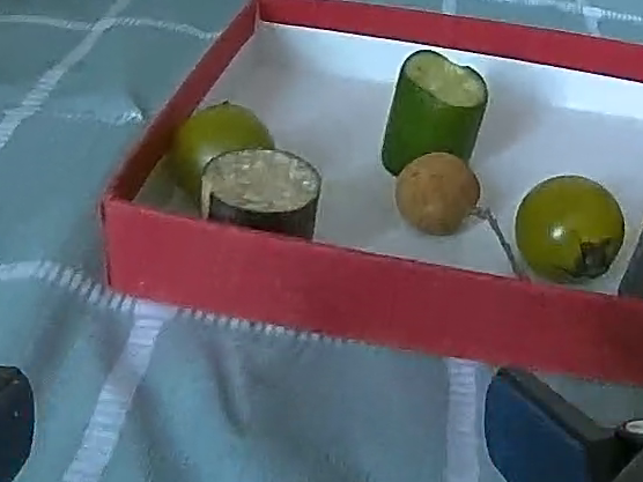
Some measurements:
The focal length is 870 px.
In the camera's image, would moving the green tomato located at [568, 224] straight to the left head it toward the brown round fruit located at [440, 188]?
Yes
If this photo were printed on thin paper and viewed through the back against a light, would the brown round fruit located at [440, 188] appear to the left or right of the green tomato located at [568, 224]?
Right
